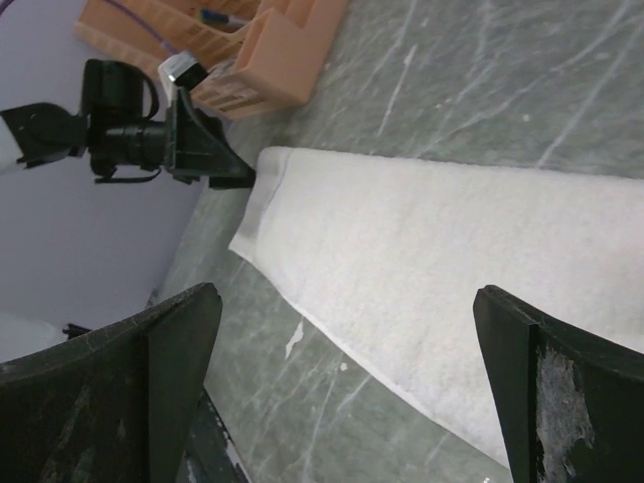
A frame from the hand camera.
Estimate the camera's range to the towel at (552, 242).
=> Roughly 23.3 centimeters.
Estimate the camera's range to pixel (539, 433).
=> Roughly 9.0 centimeters.
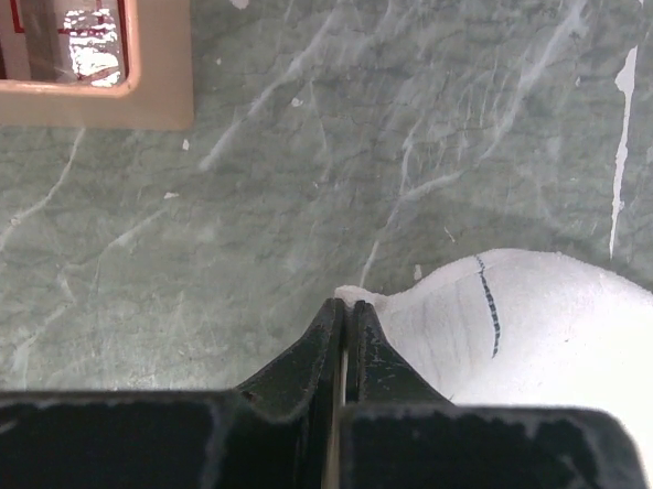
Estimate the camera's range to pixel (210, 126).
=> Roughly 19.3 centimeters.
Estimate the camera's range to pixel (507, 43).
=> Roughly 20.3 centimeters.
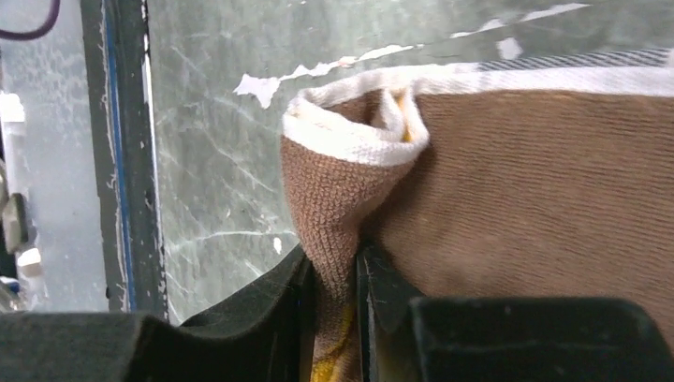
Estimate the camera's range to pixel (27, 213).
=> Roughly 58.3 centimeters.
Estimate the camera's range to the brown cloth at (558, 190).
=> Roughly 10.5 centimeters.
